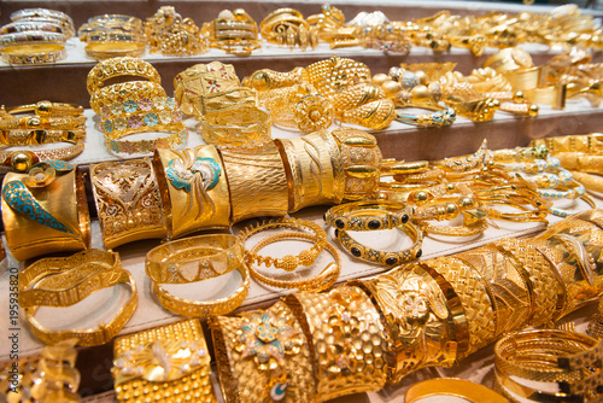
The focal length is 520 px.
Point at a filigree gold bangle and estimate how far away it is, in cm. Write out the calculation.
Pixel: (74, 293)
Edge pixels: (23, 298), (135, 287)
Apparent size = √((135 − 23)² + (298 − 287)²) = 113 px
Physical size ≈ 6.6 cm
Distance = focal length × physical size / apparent size = 520 × 6.6 / 113 = 30.4 cm
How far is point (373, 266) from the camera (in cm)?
36.6
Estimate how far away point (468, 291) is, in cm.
31.5
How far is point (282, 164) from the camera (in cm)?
38.2
